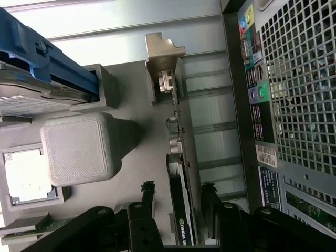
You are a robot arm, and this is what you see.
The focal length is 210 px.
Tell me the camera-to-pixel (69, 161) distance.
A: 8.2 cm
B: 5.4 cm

A

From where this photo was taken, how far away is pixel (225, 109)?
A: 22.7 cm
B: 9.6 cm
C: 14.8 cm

A

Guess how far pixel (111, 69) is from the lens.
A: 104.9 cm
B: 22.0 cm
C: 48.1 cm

B

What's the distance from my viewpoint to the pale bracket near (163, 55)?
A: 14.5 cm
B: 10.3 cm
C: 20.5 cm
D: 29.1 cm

B

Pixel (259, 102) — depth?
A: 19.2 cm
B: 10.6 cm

A

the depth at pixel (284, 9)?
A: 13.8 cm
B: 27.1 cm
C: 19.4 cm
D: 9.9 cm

A

